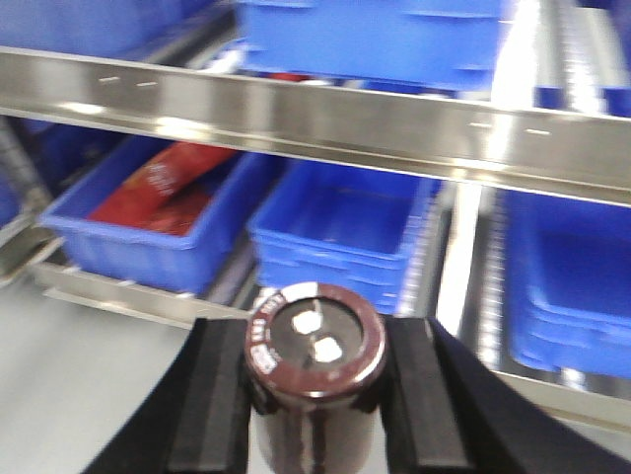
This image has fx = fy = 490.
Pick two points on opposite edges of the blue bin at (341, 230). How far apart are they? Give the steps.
Actual size ≈ 33.5 cm
Edge pixels: (258, 211), (413, 247)
Size in the image = sqrt((413 - 258)^2 + (247 - 211)^2) = 159 px
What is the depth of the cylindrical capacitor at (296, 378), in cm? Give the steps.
Actual size ≈ 2.6 cm
Edge pixels: (252, 378), (378, 378)
Size in the image = 378 - 252 = 126 px
Depth = focal length * actual size / size in the image = 490 * 2.6 / 126 = 10.1 cm
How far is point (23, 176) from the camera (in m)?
1.075
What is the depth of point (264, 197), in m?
1.371
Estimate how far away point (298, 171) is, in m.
1.226
